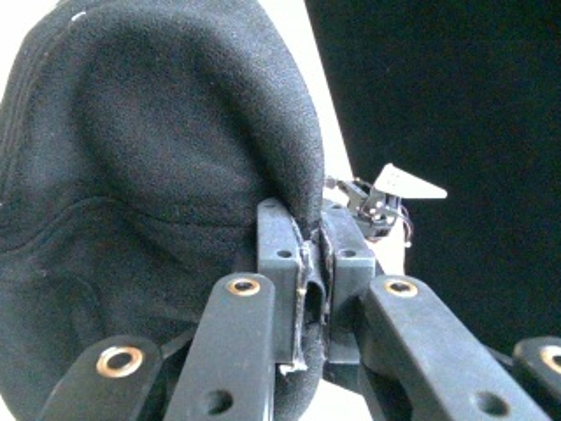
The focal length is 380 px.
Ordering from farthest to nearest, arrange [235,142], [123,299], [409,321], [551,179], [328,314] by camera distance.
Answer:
1. [551,179]
2. [123,299]
3. [235,142]
4. [328,314]
5. [409,321]

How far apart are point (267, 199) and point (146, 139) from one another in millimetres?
44

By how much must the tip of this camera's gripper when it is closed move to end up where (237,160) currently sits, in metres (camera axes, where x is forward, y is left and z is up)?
(0.011, 0.020, 0.024)

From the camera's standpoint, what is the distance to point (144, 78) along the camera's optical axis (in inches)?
4.53

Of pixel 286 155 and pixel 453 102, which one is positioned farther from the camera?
pixel 453 102

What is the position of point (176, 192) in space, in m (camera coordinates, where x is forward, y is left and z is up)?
(0.126, 0.035, 0.006)

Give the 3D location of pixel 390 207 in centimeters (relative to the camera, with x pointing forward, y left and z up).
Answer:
(50.9, -14.4, 0.3)

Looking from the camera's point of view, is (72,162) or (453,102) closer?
(72,162)

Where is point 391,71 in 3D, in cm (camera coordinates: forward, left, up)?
(128.2, -37.1, 46.6)

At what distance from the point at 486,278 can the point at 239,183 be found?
50.37 inches

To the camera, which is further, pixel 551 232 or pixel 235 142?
pixel 551 232

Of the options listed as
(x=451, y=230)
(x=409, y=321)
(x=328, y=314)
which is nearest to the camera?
(x=409, y=321)

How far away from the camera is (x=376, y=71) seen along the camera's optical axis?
1.319 meters

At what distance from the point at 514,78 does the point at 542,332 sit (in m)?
0.733

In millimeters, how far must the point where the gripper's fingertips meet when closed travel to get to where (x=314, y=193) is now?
14

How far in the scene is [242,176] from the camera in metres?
0.126

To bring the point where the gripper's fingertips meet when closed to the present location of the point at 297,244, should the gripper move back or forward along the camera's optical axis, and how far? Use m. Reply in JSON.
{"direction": "back", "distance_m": 0.024}

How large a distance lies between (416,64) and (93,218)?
1284 mm

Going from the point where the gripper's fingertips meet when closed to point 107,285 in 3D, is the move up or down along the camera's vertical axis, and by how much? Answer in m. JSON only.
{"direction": "down", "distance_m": 0.023}

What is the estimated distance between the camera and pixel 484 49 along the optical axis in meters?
1.096

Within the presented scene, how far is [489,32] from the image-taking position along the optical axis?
1.080 metres

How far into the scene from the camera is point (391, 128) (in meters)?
1.322

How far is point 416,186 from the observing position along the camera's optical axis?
20.55 inches

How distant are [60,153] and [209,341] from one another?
100 mm

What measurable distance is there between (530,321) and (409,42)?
0.930m

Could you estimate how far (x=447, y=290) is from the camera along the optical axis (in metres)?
1.292

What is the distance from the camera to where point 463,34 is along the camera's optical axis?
1124 millimetres
